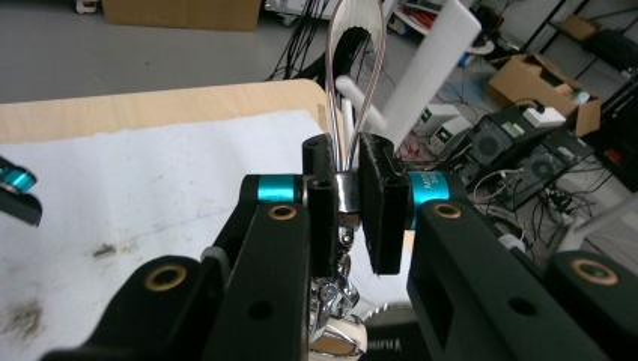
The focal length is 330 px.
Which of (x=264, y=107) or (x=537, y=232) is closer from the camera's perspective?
(x=264, y=107)

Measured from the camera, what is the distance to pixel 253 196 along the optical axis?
0.09 metres

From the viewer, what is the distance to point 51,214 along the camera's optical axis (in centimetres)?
28.4

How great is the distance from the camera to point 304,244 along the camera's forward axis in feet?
0.22

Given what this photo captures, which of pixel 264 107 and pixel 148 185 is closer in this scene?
pixel 148 185

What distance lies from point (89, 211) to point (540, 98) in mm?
2387

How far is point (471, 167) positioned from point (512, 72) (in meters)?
1.10

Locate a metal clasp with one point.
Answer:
(345,197)

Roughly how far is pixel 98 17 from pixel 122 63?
38.6 cm

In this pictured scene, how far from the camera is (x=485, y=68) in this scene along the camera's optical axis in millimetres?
2609

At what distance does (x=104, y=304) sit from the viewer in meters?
0.25

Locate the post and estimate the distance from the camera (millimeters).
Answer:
(440, 68), 156 millimeters

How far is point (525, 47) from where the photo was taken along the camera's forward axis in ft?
8.78

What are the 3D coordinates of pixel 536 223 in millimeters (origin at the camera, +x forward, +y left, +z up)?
(1547, -1038, -207)

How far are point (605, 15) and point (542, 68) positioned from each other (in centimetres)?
71.9

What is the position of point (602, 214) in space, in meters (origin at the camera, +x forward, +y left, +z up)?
(1.365, -1.196, -0.145)

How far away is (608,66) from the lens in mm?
2331

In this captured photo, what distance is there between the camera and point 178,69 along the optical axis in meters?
1.50

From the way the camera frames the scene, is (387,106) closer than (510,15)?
Yes
